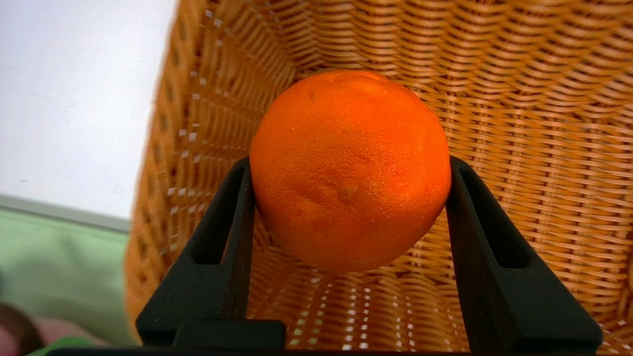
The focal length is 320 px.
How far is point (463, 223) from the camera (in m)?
0.10
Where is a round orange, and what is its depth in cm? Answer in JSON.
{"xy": [350, 166], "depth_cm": 9.1}
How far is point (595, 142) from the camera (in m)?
0.19
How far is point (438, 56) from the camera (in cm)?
18.1
